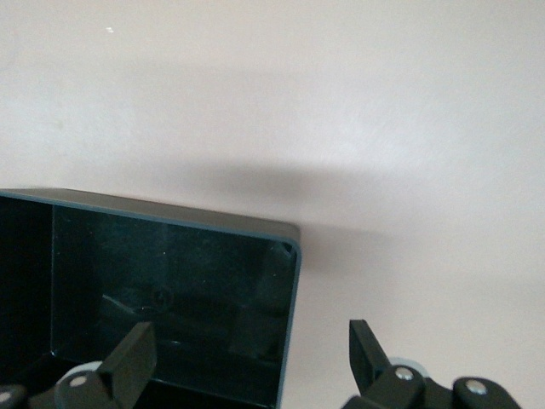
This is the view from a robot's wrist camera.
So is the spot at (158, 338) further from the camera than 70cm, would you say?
Nope.
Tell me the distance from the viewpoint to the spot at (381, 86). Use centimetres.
31.7cm.
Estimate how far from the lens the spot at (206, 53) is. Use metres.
0.343m.
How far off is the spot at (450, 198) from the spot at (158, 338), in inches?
14.2in.
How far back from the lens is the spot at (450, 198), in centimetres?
31.9cm.
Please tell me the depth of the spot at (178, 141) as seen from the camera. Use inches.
14.2in.
